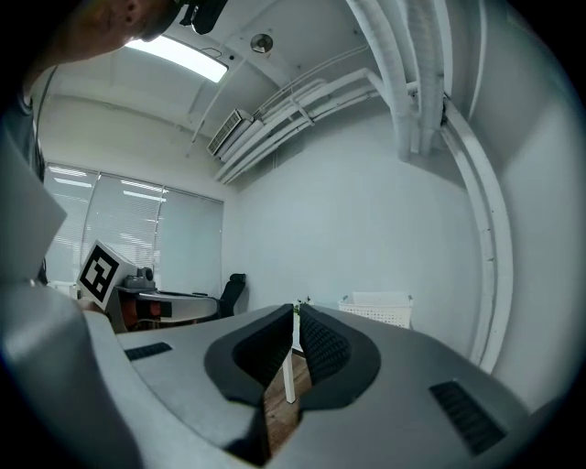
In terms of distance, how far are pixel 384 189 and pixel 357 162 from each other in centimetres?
40.7

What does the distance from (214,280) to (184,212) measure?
4.093ft

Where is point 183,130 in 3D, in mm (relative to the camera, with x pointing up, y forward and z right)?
(1944, 1853, -2090)

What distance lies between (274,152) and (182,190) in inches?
65.44

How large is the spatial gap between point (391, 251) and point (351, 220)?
1.489ft

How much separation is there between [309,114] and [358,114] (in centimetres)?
60.2

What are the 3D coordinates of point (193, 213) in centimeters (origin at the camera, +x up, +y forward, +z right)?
(31.3, 201.0, -166.6)

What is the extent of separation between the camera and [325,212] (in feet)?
4.700

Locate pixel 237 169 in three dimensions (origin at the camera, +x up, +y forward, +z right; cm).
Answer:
(107.0, 214.9, -95.2)

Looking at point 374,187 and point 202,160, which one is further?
point 202,160

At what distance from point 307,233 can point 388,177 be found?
3.267 ft

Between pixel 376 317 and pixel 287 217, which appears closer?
pixel 376 317

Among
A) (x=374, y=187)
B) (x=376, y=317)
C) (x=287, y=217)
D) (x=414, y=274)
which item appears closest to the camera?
(x=376, y=317)

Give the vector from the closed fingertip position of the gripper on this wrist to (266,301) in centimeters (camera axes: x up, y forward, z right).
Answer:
(-91.4, 169.2, -36.4)

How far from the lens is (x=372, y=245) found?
1102 mm

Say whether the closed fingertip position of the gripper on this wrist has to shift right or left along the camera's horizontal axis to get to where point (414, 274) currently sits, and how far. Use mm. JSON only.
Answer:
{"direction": "right", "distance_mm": 949}

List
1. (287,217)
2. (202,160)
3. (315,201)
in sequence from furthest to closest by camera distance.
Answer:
(202,160) > (287,217) > (315,201)

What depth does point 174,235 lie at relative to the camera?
173.5 centimetres

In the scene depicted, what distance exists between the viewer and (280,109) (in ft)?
4.309

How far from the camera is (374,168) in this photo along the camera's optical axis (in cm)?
114.6

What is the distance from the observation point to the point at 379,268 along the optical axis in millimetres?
1036

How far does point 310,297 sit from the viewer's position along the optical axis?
4.577 feet

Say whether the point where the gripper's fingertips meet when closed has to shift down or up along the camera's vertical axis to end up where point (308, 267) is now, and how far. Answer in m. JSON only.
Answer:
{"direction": "down", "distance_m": 0.321}

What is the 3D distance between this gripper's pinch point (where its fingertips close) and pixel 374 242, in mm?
1212

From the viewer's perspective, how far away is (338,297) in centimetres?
121.6

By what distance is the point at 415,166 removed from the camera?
0.912 m

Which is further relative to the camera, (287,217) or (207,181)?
(207,181)
